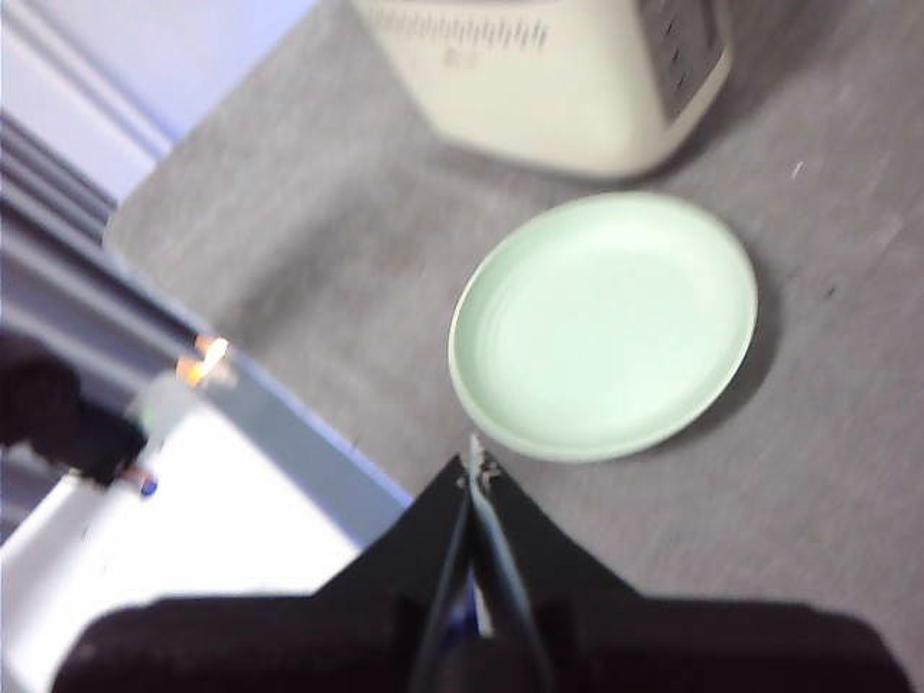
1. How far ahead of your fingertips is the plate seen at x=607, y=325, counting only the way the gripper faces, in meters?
The axial distance from the jaws to the plate seen at x=607, y=325 is 0.293 meters.
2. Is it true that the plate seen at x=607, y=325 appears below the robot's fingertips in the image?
No.
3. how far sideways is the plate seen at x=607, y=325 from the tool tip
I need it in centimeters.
The lateral move that lines the hand up with the plate seen at x=607, y=325 is 9.0 centimeters to the right.
